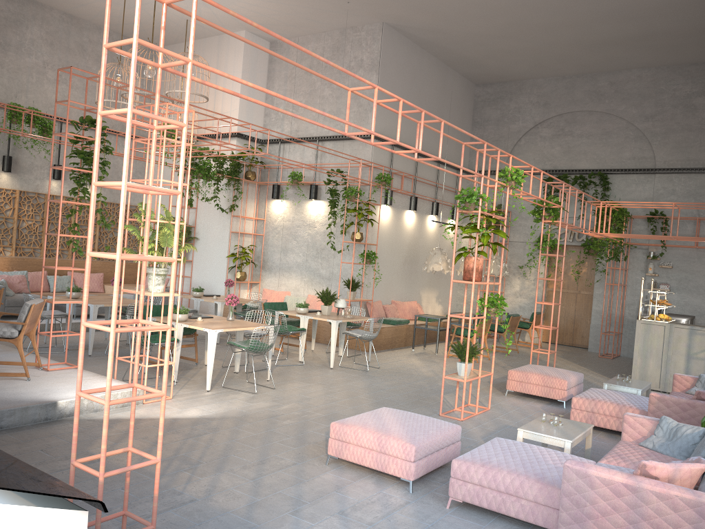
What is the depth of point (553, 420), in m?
6.077
